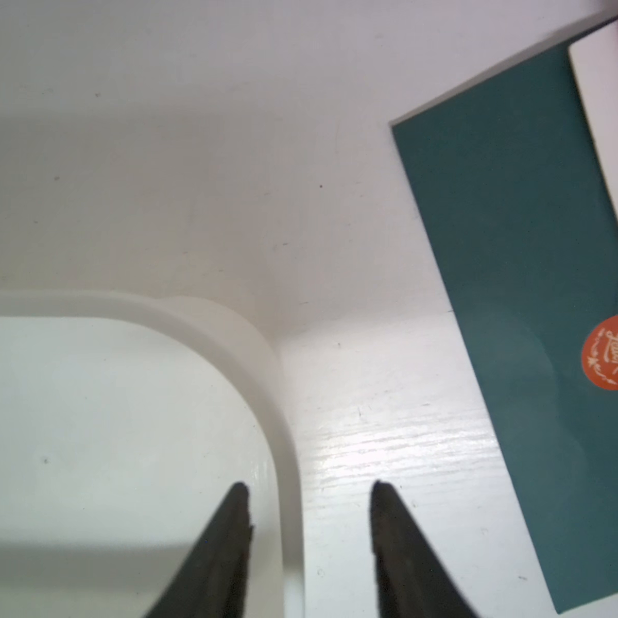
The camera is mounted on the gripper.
- How far is the dark green envelope near (497, 153) from the tool's pointing line, up or down, in the wrist camera image? Answer in inches. Answer in a sentence.
- Looking through the wrist camera, the vertical separation between the gripper's forward line and the dark green envelope near (497, 153) is 3.0 in up.
- fingertips to the dark green envelope near (497, 153), forward component along the approach axis only? Answer in inches. Answer in a sentence.
- The dark green envelope near (497, 153) lies ahead of the gripper tips, along the gripper axis, by 3.1 in.
- Give me the side offset to the dark green envelope near (497, 153), measured from the fingertips. Answer in inches. Answer in a sentence.
- For the fingers to line up with the dark green envelope near (497, 153), the hand should shift 2.7 in to the right.
